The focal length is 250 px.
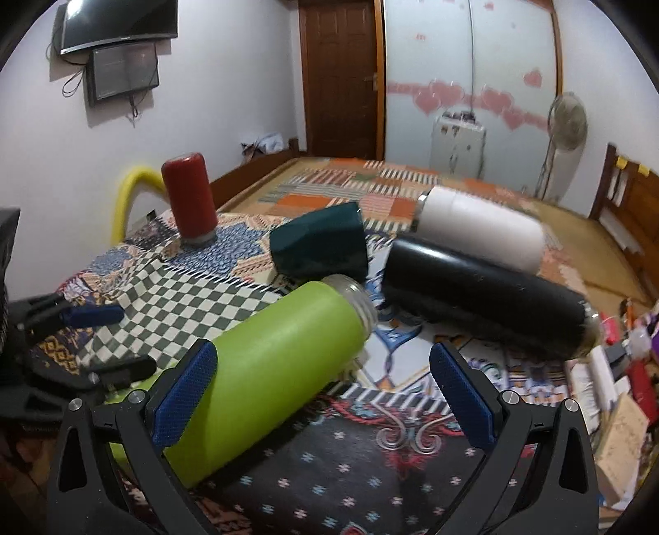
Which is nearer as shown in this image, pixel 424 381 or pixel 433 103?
pixel 424 381

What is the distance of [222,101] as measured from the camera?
1.42 meters

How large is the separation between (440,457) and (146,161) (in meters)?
1.52

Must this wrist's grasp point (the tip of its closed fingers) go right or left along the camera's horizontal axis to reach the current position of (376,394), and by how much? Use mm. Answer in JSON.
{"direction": "right", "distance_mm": 36}

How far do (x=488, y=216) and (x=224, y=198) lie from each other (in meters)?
0.90

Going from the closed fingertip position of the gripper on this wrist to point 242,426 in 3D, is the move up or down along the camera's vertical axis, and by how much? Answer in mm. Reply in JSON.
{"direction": "down", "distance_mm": 38}

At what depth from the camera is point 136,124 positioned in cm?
87.4

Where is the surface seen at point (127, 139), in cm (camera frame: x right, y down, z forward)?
(-96.9, -66.6, 85.7)

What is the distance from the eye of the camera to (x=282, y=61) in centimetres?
190.3

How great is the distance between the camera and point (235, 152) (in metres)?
1.74

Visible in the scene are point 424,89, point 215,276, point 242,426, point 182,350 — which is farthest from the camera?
point 424,89

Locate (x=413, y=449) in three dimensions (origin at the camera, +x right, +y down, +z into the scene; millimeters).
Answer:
(57, 109, 122)

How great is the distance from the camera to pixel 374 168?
3.871 ft

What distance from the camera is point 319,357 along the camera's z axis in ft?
0.43

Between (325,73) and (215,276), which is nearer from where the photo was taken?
(215,276)

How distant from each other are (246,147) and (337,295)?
6.600 feet

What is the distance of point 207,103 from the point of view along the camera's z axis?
129.9 cm

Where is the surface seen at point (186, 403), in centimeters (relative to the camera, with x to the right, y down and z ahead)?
(-5.1, 4.9, 7.7)

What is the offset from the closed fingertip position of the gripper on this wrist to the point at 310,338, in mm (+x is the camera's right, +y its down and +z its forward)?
(-7, -2, 3)

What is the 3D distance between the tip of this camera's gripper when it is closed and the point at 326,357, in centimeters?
1.1

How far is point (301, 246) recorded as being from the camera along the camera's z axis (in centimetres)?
22.5

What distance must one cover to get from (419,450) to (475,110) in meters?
2.19

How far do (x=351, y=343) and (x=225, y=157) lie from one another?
6.224ft

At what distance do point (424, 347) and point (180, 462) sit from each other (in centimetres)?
18.4

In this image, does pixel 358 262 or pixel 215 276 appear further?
pixel 215 276

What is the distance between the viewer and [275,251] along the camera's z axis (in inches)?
9.14

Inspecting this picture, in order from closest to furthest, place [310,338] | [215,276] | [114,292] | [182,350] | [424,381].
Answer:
[310,338]
[424,381]
[182,350]
[215,276]
[114,292]
